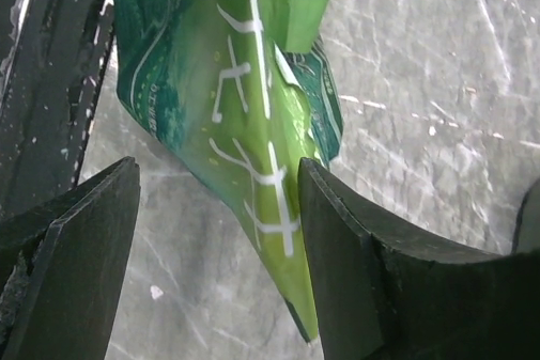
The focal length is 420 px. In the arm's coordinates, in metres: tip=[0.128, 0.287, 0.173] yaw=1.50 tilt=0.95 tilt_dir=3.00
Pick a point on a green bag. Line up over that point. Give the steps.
Green bag: pixel (241, 107)
Going straight down, the gripper lands at: (215, 169)
Offset right in the picture ~ 0.007 m
Offset up in the picture ~ 0.021 m
Picture right, in the arm's axes = (cos(yaw), sin(yaw)) = (cos(1.50), sin(1.50)) = (0.071, 0.997)
Picture up, in the arm's axes = (-sin(yaw), cos(yaw)) = (-0.997, 0.071)
Move = offset right * picture right + offset up * picture up = 0.007 * (0.071, 0.997) + 0.021 * (-0.997, 0.071) = (-0.020, 0.008) m
Target = tip + move = (0.128, 0.287) + (-0.020, 0.008) = (0.108, 0.295) m
Length of the move = sqrt((-0.020)**2 + 0.008**2) = 0.022 m
Lined up before moving (within 0.02 m)? 0.022 >= 0.02, so no
